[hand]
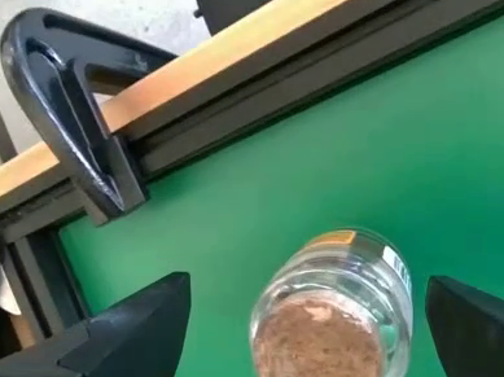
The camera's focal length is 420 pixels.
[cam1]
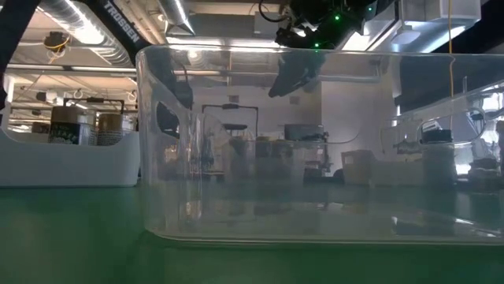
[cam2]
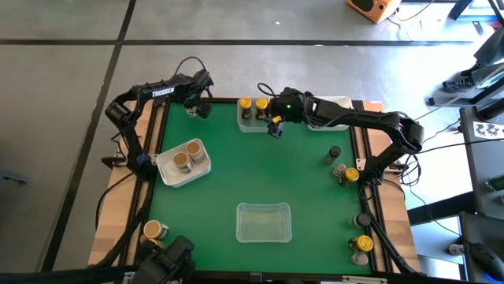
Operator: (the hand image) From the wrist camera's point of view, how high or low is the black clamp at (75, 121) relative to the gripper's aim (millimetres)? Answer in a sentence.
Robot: Measured in the wrist cam image, the black clamp at (75, 121)'s vertical distance from the end effector's aim line is 39 mm up.
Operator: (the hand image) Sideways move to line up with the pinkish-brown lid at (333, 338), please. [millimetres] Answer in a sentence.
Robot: With respect to the gripper tips, the lateral displacement of the pinkish-brown lid at (333, 338) is 5 mm right.
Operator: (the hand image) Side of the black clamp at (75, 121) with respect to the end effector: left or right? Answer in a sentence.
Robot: Horizontally, the black clamp at (75, 121) is offset from the gripper to the left.
